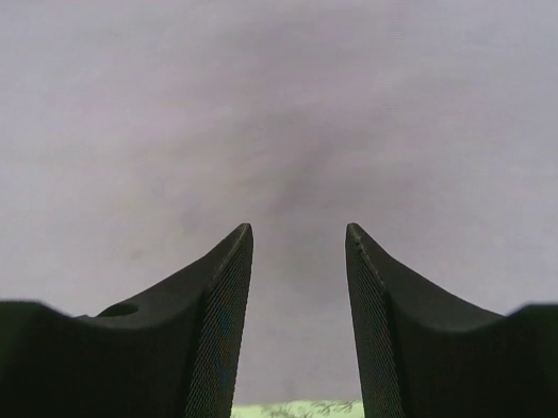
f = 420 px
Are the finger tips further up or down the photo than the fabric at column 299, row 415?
Up.
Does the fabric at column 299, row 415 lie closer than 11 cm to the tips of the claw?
Nope.
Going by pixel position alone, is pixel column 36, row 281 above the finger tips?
Nope.
